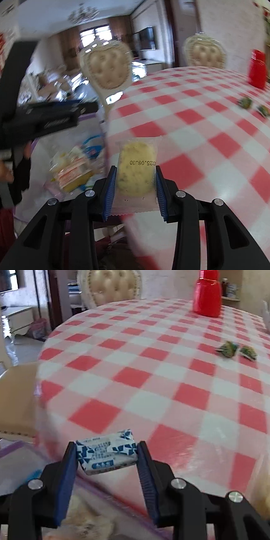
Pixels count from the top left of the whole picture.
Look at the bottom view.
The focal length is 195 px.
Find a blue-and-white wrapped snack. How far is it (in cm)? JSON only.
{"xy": [107, 455], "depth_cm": 11.5}
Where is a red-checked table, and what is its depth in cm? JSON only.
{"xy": [187, 381], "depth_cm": 33.2}
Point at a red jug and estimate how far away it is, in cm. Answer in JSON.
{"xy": [207, 291], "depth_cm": 66.2}
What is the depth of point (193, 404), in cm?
28.3
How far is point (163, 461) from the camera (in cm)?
20.8
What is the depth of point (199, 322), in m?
0.646
